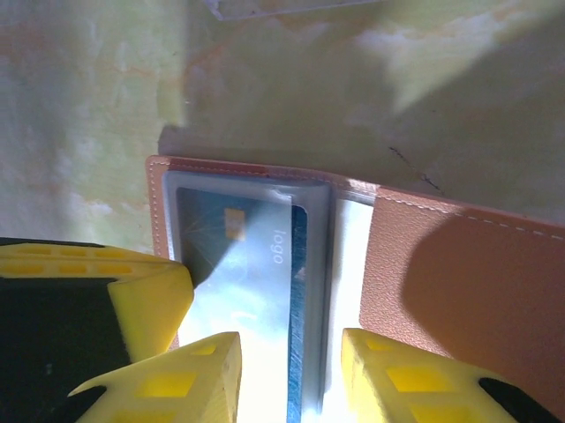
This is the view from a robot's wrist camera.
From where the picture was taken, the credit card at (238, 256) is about 11.9 centimeters away.
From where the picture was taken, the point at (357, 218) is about 10.6 centimeters away.
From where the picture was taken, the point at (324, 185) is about 10.5 centimeters away.
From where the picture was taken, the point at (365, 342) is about 8.0 centimeters away.
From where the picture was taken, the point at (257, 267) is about 11.7 centimeters away.
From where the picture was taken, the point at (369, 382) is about 6.5 centimeters away.
